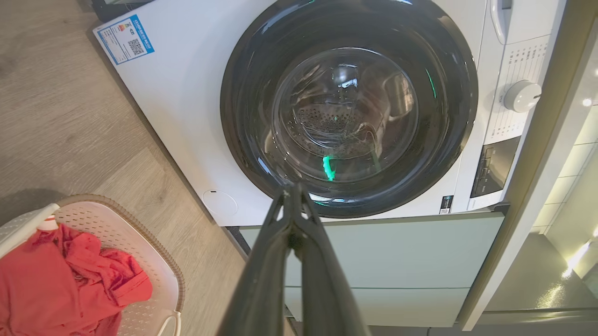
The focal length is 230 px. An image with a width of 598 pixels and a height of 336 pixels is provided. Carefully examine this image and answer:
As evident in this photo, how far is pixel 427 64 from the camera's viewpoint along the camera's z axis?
0.377 meters

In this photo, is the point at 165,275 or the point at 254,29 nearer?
the point at 254,29

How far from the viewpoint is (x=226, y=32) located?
1.311 feet

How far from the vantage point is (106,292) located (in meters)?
0.369

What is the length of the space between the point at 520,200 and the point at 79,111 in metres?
1.004

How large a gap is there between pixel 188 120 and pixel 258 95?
0.196 meters

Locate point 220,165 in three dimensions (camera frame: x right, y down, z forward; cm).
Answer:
(-20.1, 1.1, 59.4)

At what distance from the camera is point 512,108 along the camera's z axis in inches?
15.99

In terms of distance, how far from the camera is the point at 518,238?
0.608m

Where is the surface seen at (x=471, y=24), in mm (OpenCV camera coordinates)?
(270, -214, 343)

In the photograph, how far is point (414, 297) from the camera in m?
0.934

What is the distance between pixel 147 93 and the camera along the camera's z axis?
504mm

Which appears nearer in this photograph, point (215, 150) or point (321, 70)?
point (321, 70)

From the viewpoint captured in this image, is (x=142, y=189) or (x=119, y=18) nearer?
(x=119, y=18)

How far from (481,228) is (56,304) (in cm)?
92.5

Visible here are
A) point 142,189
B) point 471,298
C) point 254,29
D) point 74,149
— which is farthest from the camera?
point 471,298

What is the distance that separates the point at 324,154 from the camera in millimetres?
544

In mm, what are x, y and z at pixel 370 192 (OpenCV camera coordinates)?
(173, 75, 548)

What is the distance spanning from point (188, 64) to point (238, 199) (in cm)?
37.8

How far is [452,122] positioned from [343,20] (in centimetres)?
27.2

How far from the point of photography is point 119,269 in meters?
0.389

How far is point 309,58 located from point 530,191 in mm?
583

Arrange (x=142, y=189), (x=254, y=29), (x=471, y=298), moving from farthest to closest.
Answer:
(x=471, y=298) > (x=142, y=189) > (x=254, y=29)
